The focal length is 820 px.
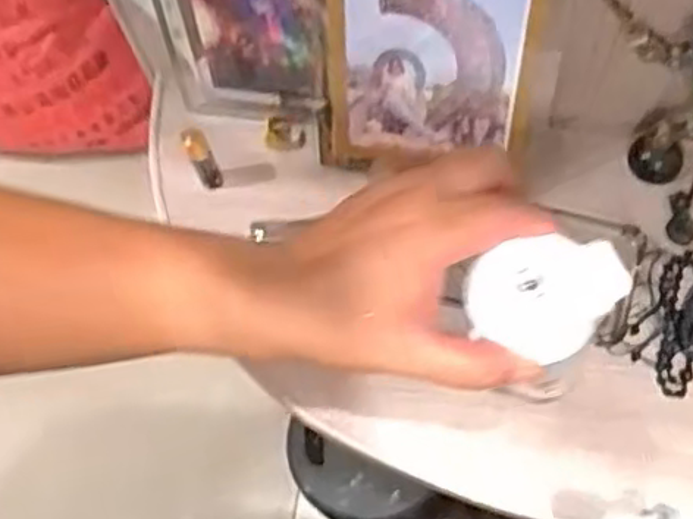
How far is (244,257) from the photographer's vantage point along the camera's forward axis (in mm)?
354

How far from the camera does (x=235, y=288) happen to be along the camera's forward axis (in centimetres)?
34.9

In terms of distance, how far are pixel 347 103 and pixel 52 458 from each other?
1060mm

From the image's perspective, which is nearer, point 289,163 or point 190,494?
point 289,163

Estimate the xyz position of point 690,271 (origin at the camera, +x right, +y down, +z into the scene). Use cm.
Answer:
(21.5, 0.7, 49.4)

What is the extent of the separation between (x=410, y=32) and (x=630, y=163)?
17.9 centimetres

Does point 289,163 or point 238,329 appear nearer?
point 238,329

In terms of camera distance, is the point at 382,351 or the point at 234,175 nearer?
the point at 382,351

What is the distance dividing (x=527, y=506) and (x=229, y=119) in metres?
0.32

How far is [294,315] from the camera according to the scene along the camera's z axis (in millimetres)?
345

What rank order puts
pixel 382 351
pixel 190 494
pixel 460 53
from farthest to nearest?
pixel 190 494 → pixel 460 53 → pixel 382 351

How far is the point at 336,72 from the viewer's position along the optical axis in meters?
0.51

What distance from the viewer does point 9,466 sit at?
136.3 cm

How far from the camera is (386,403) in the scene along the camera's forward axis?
478 millimetres

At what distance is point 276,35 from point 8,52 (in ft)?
3.15

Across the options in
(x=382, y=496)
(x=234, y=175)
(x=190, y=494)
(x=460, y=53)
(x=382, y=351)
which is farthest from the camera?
(x=190, y=494)

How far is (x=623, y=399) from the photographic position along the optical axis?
1.526 feet

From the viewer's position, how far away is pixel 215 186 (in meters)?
0.55

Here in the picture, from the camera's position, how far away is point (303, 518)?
122.3 centimetres

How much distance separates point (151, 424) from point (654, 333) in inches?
41.09

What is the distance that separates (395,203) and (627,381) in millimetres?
214

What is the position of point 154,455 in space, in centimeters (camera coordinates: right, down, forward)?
(-30.7, 31.9, 133.8)

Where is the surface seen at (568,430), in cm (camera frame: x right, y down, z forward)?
(13.1, 10.0, 46.1)
